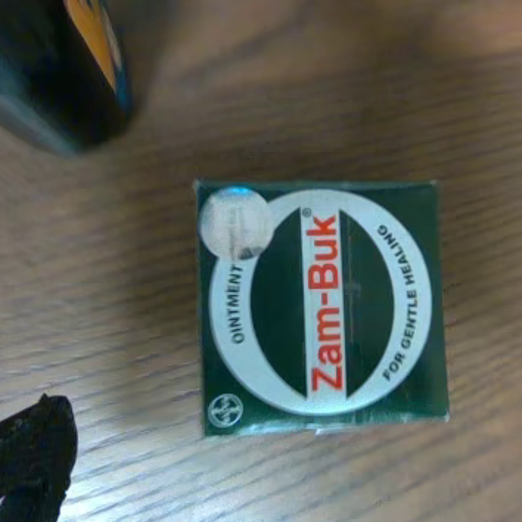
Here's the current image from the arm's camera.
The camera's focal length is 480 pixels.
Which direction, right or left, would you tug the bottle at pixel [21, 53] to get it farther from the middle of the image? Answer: left
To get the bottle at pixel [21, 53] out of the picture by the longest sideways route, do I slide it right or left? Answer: right
